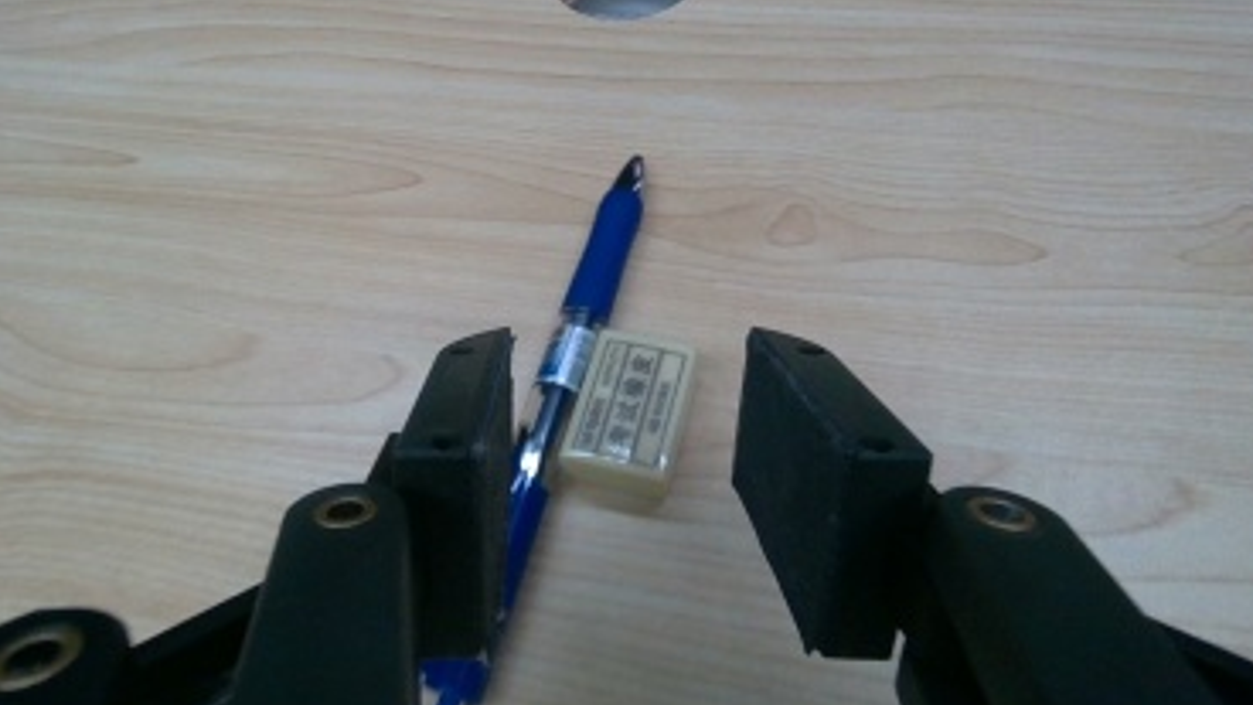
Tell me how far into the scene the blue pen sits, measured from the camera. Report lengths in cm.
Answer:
I'd say 13.5 centimeters.
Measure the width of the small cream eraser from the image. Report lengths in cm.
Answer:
I'd estimate 2.2 centimeters.
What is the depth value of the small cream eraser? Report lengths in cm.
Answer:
Its depth is about 15.2 centimeters.
